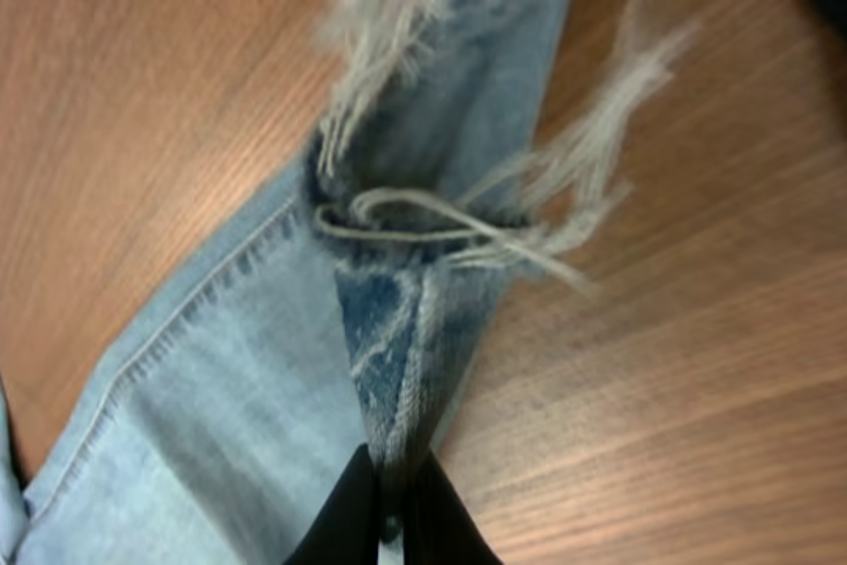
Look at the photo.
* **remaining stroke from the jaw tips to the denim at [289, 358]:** 0.11 meters
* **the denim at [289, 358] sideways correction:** 0.04 meters to the left
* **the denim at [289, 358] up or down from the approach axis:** down
